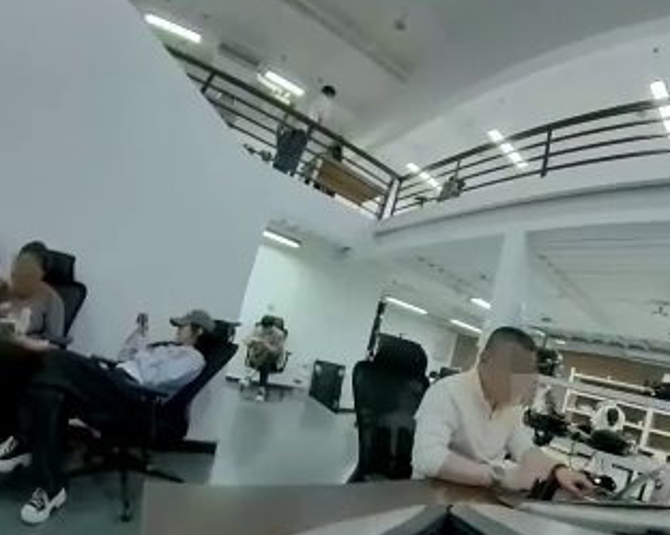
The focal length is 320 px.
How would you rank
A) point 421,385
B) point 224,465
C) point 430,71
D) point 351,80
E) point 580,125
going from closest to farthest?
point 421,385 < point 224,465 < point 580,125 < point 430,71 < point 351,80

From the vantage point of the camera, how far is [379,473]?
117.1 cm

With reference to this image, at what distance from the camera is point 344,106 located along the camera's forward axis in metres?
7.532

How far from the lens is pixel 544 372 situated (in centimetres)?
207.1

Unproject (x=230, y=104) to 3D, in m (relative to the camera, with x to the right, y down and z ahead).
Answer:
(-1.607, -2.411, 4.955)

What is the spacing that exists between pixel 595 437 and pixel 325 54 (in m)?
7.507

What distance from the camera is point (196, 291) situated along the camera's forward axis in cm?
234.8

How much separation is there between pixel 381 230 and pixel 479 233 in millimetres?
1793

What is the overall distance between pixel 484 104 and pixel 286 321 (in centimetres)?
533.9

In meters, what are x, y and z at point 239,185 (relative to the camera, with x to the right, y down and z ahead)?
(-0.726, -0.618, 2.598)

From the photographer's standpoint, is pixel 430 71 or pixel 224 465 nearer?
pixel 224 465

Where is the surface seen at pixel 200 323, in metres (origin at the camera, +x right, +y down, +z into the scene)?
(-0.871, 0.327, 2.133)

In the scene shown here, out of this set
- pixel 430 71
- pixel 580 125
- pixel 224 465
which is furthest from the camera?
pixel 430 71

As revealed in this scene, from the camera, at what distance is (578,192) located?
7.131ft

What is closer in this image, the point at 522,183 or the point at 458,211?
the point at 522,183

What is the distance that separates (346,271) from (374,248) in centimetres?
125.6

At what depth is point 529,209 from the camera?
8.512ft

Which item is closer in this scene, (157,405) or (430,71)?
(157,405)

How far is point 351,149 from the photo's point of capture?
4.855m

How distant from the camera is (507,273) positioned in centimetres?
255.8

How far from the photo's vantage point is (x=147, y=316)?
2083mm

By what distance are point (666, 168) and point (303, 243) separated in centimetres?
486.2

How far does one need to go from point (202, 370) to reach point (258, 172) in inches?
60.14
